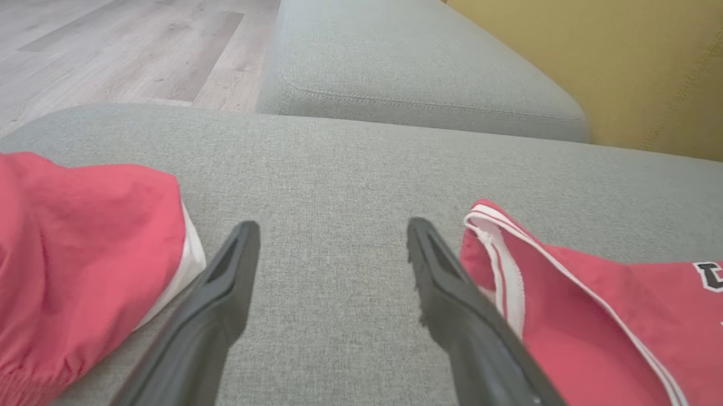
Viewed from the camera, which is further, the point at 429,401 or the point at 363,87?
the point at 363,87

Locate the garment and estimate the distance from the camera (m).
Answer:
(607, 335), 0.182 m

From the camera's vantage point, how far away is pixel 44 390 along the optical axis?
0.13 m

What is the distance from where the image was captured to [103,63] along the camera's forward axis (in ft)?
4.17

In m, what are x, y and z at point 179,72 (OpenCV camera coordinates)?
(-0.667, -0.480, 1.310)

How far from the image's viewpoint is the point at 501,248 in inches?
7.26

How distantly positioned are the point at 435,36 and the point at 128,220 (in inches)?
28.66

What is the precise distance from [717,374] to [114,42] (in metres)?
1.89

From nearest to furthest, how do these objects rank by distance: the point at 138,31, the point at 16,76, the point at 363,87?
the point at 363,87 → the point at 16,76 → the point at 138,31

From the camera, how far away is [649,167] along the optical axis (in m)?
0.41

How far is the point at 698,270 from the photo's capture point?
0.22 m

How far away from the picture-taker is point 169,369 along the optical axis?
6.0cm

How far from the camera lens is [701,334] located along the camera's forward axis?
0.20m

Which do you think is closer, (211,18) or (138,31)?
(138,31)

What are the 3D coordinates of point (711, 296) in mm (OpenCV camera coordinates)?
(191, 51, 212)

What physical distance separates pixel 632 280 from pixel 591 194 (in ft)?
0.48

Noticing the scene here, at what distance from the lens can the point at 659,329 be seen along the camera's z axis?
0.19m

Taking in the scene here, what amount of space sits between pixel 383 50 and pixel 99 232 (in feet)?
1.85
